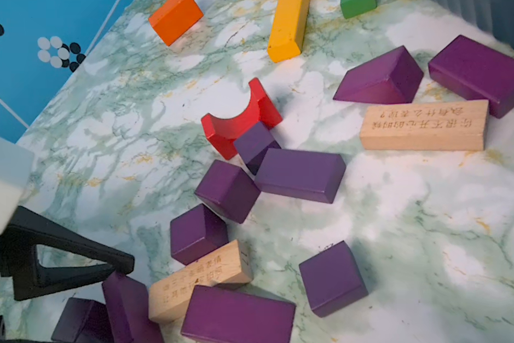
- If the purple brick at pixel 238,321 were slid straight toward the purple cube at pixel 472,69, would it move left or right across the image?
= right
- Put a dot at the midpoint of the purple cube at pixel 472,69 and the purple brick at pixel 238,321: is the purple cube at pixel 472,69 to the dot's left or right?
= right
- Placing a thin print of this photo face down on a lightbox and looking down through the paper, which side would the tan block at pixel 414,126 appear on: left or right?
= left
